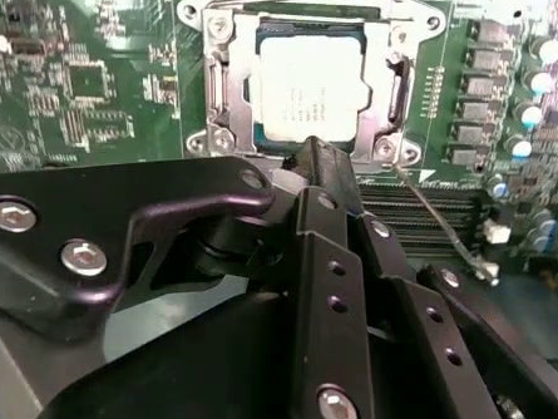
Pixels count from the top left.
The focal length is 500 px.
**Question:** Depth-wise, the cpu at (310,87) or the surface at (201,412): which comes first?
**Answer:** the surface at (201,412)

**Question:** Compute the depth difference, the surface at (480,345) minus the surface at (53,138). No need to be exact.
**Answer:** -5 in

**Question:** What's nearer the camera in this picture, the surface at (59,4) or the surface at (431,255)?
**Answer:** the surface at (59,4)

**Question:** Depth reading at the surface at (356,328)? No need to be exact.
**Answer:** 3 in

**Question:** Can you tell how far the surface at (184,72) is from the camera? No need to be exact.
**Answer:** 8 in

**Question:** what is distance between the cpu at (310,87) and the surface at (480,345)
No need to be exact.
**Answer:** 5 in

